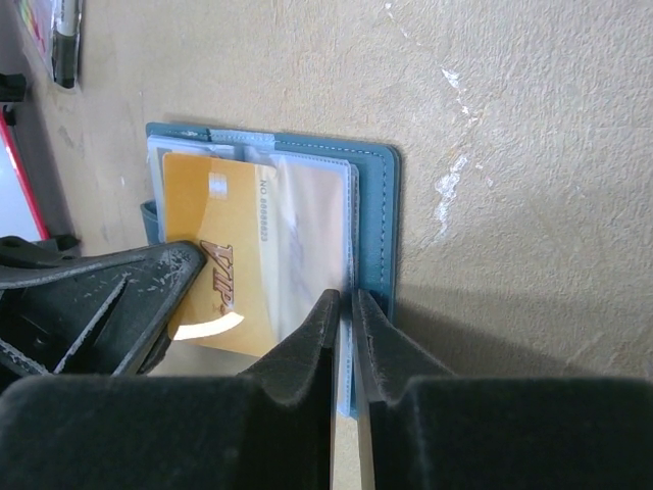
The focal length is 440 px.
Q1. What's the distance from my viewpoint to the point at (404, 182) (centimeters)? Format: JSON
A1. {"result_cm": 12.8}

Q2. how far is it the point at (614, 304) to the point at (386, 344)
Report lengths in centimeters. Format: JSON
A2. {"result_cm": 5.1}

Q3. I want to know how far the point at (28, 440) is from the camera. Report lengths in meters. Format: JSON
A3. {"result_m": 0.032}

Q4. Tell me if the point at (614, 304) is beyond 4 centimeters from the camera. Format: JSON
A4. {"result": true}

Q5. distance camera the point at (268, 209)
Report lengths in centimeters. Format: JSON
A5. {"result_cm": 16.8}

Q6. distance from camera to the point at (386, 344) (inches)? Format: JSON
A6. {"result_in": 3.7}

